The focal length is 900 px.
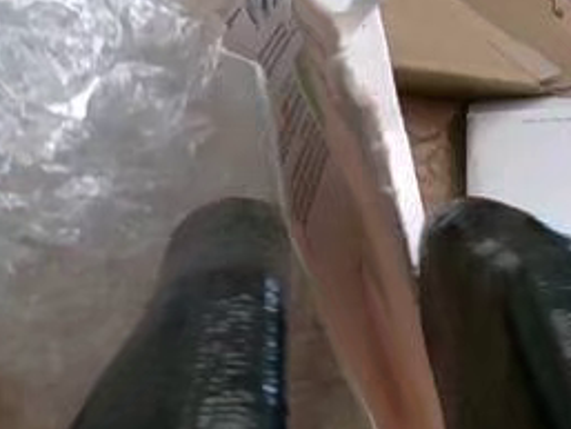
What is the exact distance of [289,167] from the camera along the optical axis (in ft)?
0.391

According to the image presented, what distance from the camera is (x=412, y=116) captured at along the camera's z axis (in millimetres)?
247

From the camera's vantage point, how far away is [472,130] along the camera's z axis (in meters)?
0.255

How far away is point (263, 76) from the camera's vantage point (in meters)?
0.123

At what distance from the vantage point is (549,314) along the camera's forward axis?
0.231ft
